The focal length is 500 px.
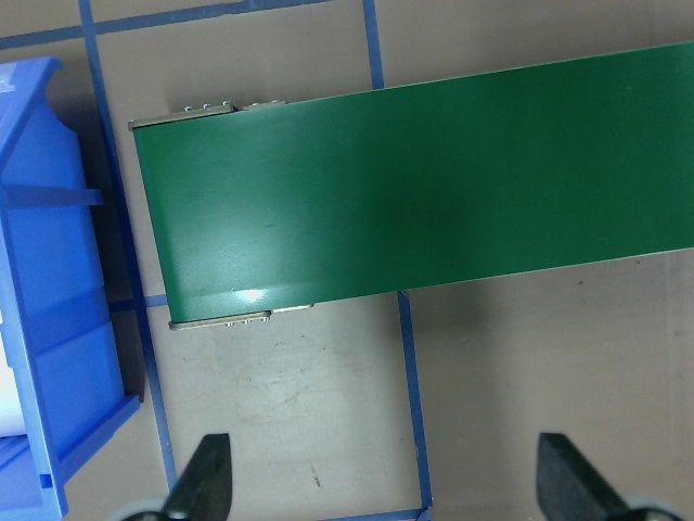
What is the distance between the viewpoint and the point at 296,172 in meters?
0.376

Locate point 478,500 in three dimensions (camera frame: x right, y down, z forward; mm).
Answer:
(124, 229, 483)

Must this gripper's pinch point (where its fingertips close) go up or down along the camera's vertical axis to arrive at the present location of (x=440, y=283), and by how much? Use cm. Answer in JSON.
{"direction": "up", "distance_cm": 4.1}

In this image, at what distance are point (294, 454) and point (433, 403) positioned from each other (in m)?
0.140

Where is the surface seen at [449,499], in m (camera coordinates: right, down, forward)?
(0.096, 0.228, 0.483)

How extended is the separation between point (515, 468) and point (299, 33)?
0.442 metres

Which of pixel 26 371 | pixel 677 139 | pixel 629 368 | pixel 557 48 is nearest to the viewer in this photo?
pixel 26 371

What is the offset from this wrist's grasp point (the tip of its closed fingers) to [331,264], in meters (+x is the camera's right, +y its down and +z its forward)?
(-0.027, -0.056, 0.223)

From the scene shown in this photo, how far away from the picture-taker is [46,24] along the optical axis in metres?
0.429

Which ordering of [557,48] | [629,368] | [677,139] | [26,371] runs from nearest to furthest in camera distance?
[26,371] < [677,139] < [557,48] < [629,368]

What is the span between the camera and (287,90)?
43.5 cm

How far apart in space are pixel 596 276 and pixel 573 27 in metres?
0.216

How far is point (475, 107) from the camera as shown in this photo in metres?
0.368

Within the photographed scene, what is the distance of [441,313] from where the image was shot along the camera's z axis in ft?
1.506

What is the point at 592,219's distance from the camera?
378 mm

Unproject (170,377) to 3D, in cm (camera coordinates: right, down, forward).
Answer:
(-16.7, 10.7, 46.9)

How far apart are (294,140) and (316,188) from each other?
0.038 meters

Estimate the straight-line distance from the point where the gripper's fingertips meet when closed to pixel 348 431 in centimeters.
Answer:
33.1

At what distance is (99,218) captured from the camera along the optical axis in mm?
450

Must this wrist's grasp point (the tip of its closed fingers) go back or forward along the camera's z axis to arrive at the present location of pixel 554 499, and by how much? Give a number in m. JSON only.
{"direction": "back", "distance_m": 0.027}

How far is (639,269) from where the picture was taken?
17.79 inches

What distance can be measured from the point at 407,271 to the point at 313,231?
7.7 cm

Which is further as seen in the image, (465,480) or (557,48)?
(465,480)

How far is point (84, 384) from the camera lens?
401mm

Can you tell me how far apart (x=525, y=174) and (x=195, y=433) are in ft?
1.222

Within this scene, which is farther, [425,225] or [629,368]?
[629,368]

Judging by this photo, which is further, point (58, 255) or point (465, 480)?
point (465, 480)
